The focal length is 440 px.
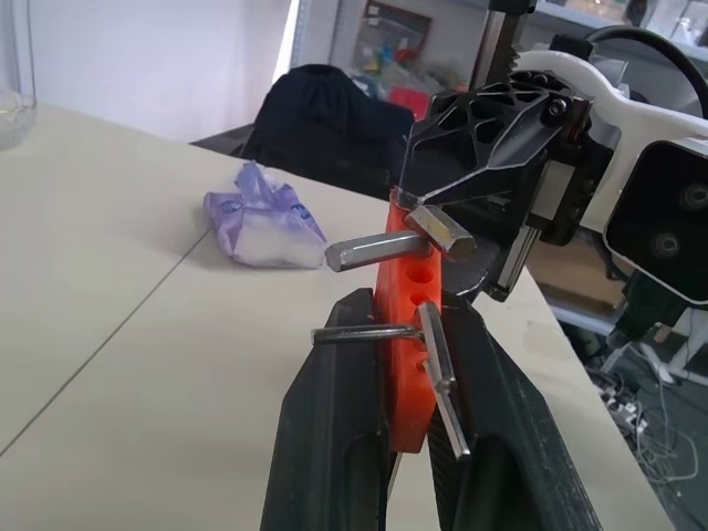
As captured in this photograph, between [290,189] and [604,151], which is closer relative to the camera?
[604,151]

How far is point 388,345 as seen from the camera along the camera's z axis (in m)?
0.071

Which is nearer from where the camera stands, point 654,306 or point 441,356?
point 441,356

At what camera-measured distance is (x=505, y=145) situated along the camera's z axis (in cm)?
11.8

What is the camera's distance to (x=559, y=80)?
0.456 ft

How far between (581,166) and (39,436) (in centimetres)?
27.4

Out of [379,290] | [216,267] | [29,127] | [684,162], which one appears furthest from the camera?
[29,127]

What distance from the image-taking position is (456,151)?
0.360 feet

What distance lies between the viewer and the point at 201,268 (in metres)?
0.382

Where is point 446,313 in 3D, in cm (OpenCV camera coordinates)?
(1.6, 0.8, 7.7)

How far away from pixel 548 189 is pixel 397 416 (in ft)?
0.348

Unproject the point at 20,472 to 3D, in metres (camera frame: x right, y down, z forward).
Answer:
(-0.157, 0.097, 0.204)

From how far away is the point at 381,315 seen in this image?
8.5 cm

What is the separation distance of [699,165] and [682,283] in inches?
1.46

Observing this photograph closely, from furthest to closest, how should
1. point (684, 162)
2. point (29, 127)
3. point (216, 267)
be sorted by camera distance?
point (29, 127) > point (216, 267) > point (684, 162)

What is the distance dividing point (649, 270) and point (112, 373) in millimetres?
279

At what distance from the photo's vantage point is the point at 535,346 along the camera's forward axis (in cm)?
42.5

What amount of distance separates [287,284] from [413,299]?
1.064 ft

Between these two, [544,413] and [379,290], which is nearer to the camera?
[544,413]

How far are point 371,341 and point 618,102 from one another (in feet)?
0.399

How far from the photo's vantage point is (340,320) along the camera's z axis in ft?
0.257

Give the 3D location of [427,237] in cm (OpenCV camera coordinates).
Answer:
(1.3, -0.5, 7.8)

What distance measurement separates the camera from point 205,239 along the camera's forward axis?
42.3 cm
